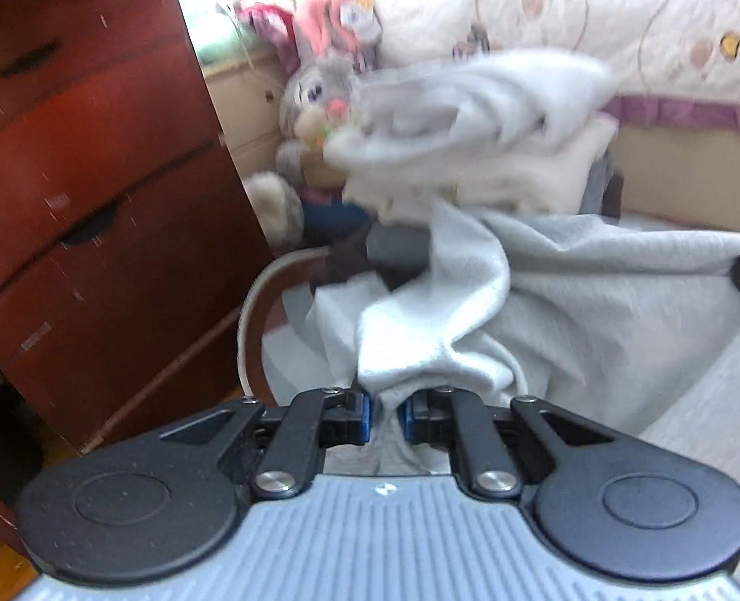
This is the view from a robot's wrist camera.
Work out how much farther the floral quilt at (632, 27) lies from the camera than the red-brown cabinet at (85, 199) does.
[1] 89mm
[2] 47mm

[2]

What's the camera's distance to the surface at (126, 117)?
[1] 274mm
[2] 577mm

[1]

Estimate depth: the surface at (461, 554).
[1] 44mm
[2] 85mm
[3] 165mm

[1]

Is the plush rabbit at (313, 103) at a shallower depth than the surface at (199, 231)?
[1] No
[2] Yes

[1]

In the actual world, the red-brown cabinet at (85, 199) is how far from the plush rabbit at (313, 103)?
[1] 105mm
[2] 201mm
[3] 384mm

[3]

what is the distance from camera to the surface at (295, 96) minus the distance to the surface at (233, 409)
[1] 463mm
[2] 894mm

[1]

